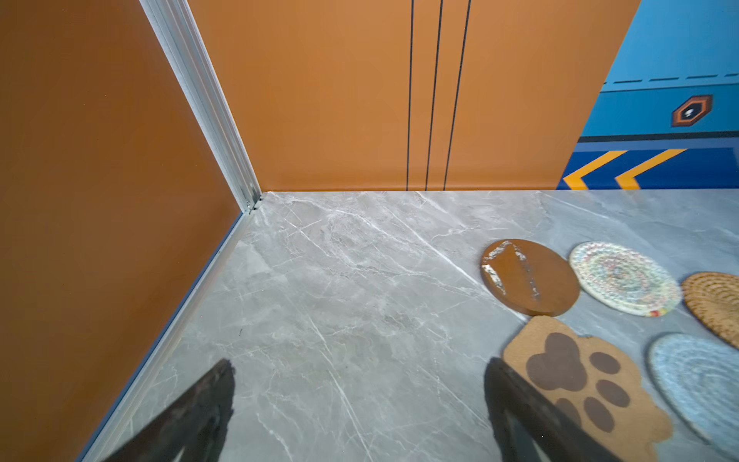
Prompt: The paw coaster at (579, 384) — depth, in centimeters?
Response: Depth: 24.5 cm.

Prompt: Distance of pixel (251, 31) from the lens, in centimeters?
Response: Approximately 39.1 cm.

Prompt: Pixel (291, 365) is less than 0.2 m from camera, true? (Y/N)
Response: N

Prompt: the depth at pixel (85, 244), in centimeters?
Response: I'd estimate 28.7 cm.

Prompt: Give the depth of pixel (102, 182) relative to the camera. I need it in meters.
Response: The depth is 0.305 m.

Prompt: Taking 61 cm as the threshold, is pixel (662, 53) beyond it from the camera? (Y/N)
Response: N

